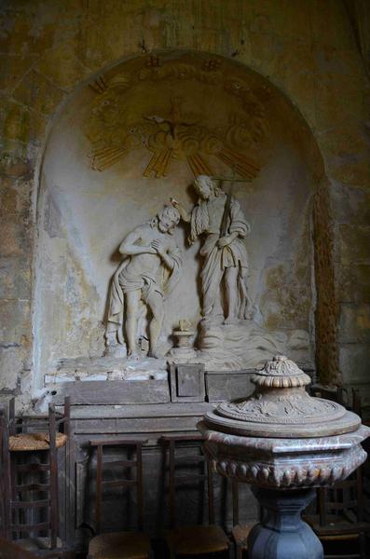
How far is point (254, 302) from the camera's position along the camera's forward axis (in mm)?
5531

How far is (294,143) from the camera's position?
5367mm

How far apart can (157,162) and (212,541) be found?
12.2 feet

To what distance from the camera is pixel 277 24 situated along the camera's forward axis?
16.9 ft

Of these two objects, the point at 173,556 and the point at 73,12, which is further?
the point at 73,12

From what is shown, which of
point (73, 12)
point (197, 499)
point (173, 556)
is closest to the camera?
point (173, 556)

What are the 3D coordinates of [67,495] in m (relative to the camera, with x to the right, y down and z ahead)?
(-0.88, 1.62, 3.98)

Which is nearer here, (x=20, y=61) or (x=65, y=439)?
(x=65, y=439)

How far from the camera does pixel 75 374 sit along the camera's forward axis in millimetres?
4727

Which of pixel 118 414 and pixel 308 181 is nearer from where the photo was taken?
pixel 118 414

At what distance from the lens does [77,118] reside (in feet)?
16.9

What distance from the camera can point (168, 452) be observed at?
422 cm

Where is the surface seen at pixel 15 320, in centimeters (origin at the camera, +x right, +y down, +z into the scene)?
(-141, 34, 441)

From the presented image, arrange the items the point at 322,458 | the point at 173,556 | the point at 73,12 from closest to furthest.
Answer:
the point at 322,458 < the point at 173,556 < the point at 73,12

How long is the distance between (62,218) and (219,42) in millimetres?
2261

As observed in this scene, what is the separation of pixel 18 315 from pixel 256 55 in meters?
3.26

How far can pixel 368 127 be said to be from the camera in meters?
5.06

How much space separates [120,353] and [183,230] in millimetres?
1467

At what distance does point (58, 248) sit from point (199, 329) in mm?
1625

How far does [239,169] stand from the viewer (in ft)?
18.8

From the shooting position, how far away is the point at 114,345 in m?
5.28

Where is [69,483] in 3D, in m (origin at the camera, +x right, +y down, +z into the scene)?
(-0.88, 1.54, 4.00)

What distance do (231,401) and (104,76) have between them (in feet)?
11.3
